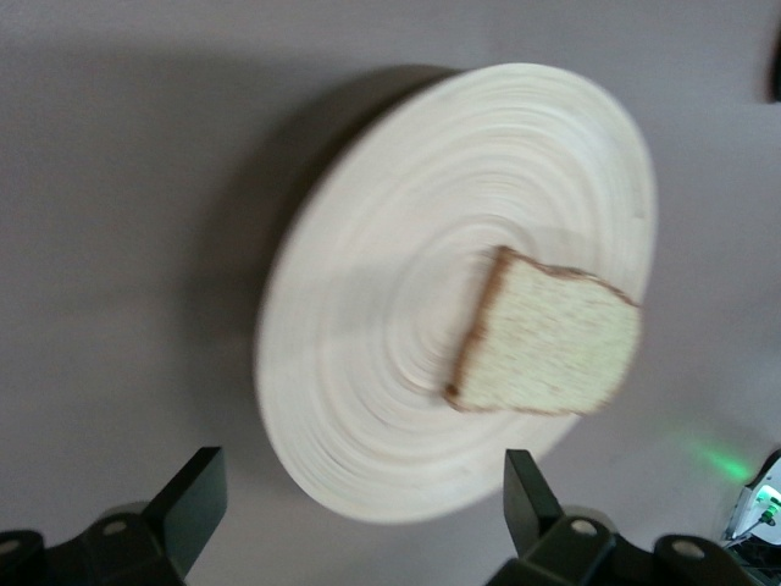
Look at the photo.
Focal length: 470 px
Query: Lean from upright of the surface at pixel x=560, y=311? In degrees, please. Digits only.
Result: 78
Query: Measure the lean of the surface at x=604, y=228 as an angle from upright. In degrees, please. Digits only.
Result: 72
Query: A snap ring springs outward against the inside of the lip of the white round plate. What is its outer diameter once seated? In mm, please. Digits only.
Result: 289
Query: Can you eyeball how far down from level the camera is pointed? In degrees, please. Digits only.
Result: 52
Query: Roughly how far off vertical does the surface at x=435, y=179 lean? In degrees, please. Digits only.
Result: 73
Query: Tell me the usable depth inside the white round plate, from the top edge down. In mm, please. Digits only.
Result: 29
